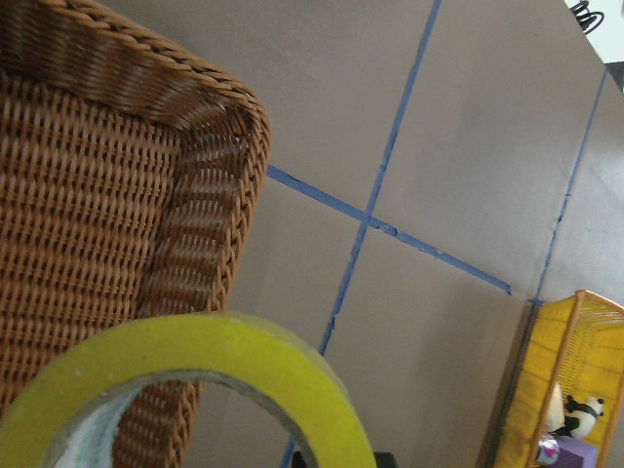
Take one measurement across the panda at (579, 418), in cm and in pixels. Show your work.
Actual size: about 7.6 cm
Endpoints: (573, 437), (588, 397)
Size in pixels = sqrt((588 - 573)^2 + (437 - 397)^2) = 43 px
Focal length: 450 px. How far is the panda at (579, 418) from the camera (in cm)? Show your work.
Distance from the camera = focal length * actual size / size in pixels = 450 * 7.6 / 43 = 79.5 cm
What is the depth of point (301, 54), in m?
0.388
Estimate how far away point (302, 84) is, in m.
0.393
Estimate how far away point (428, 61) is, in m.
0.482
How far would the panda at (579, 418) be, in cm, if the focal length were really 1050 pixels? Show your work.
Distance from the camera = focal length * actual size / size in pixels = 1050 * 7.6 / 43 = 185.6 cm
